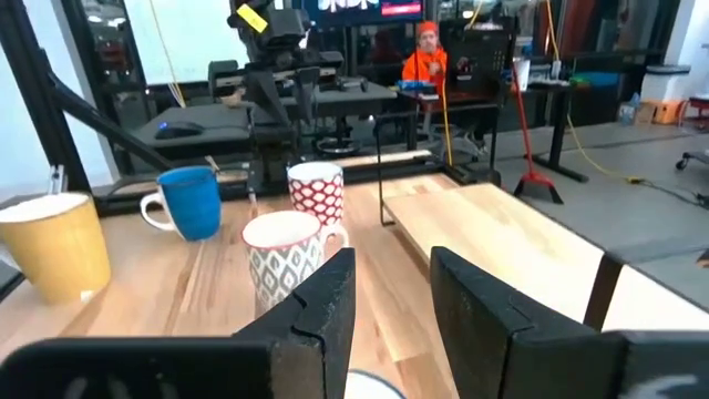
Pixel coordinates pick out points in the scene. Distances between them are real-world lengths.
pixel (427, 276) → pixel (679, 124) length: 213.5in
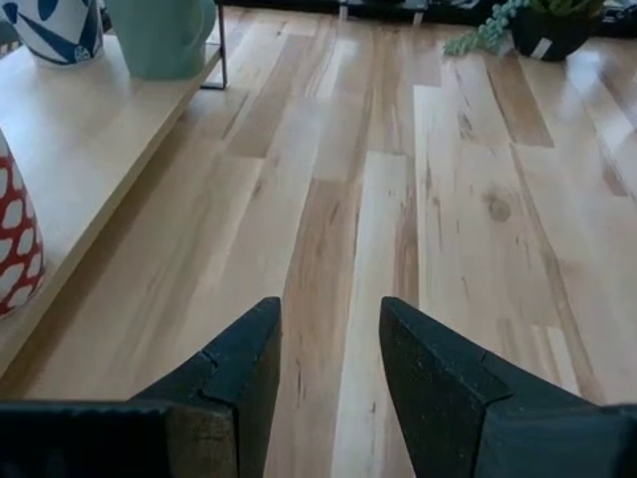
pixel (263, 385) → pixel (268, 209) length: 10.4in
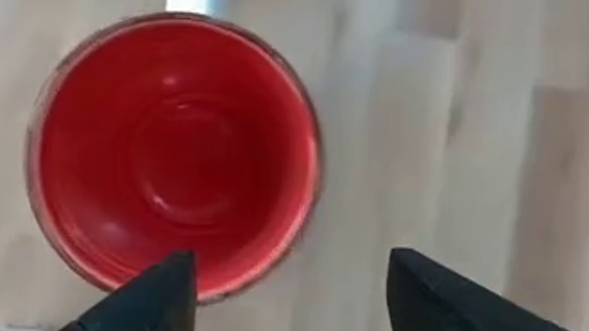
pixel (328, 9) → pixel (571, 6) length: 5.8in
